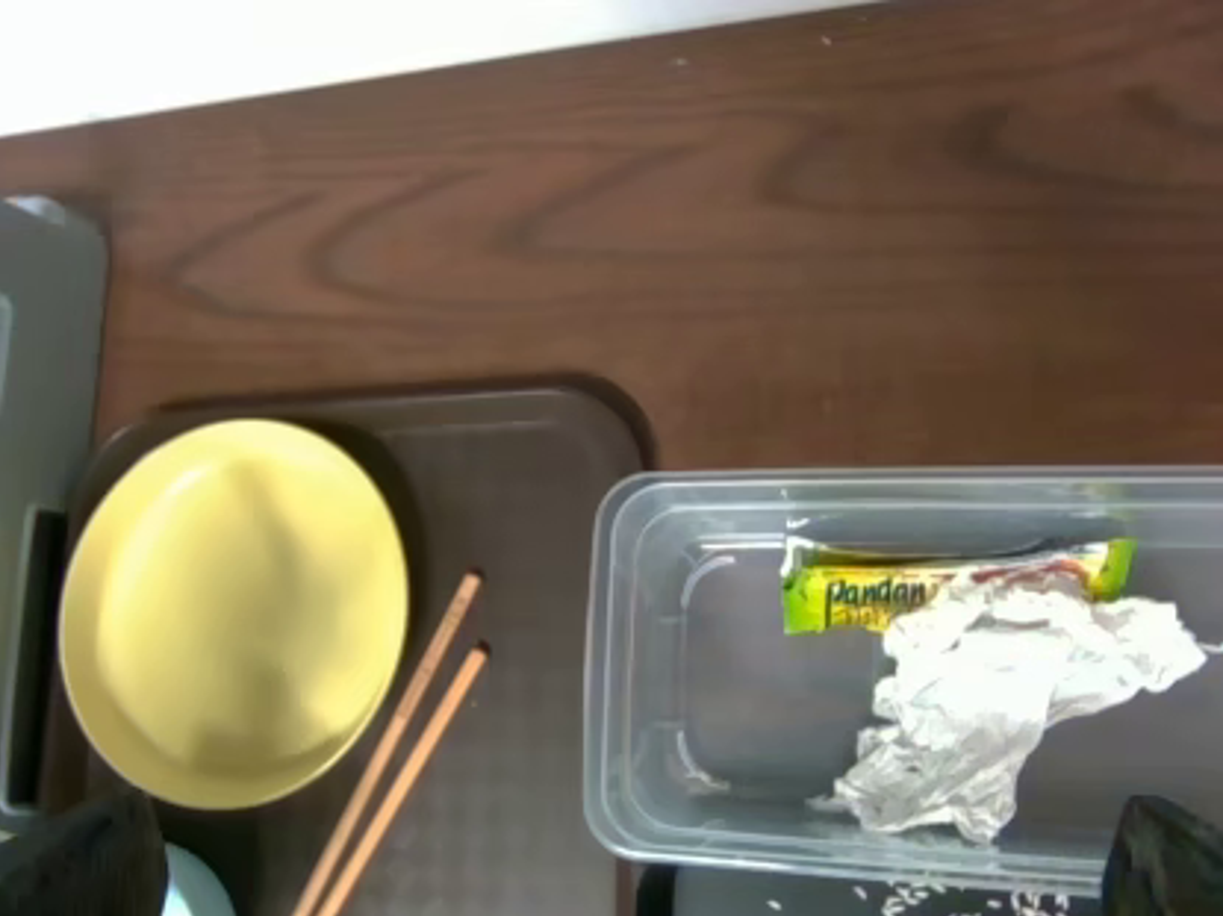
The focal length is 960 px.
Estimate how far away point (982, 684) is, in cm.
37.6
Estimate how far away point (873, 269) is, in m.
0.444
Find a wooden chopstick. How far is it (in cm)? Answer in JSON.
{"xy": [470, 584], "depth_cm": 45.3}
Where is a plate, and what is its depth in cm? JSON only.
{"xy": [234, 593], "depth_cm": 47.9}
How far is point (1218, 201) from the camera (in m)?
0.417
